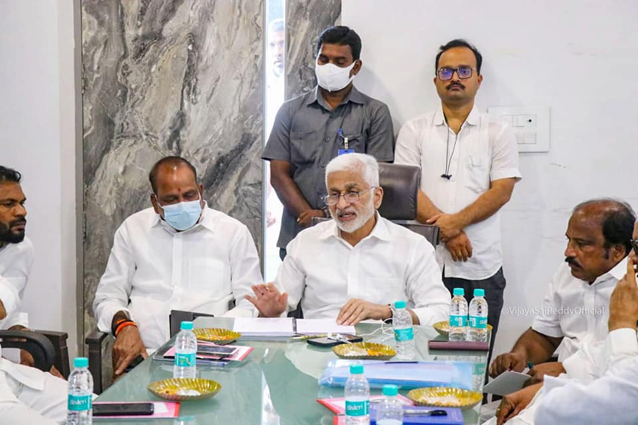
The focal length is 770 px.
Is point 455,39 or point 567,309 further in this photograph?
point 455,39

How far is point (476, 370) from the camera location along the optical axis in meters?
2.26

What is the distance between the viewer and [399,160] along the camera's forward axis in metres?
4.09

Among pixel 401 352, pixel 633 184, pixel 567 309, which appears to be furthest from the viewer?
pixel 633 184

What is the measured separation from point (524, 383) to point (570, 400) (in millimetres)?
913

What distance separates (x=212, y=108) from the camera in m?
4.69

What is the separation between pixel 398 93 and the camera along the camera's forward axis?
4.39 meters

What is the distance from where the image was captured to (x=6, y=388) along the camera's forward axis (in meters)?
2.48

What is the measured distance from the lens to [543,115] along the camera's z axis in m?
4.23

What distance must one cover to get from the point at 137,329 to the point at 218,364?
3.49ft

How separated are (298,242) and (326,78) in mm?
1045

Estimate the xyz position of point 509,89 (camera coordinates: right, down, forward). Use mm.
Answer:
(1056, -684, 4262)

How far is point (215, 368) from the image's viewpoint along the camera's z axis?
222 cm

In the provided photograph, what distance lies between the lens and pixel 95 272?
4844mm

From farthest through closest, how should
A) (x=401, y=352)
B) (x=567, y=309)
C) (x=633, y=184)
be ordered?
(x=633, y=184), (x=567, y=309), (x=401, y=352)

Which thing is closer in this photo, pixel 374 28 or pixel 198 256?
pixel 198 256

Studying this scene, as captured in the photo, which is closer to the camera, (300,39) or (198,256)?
(198,256)

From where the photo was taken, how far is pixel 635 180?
4.20m

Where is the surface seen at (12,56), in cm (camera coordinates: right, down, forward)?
(-186, -95, 466)

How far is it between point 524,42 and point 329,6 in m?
1.14

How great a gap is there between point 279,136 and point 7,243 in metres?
1.49

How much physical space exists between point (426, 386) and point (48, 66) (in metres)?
3.57

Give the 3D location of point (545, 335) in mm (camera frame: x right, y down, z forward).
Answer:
(939, 512, 3189)
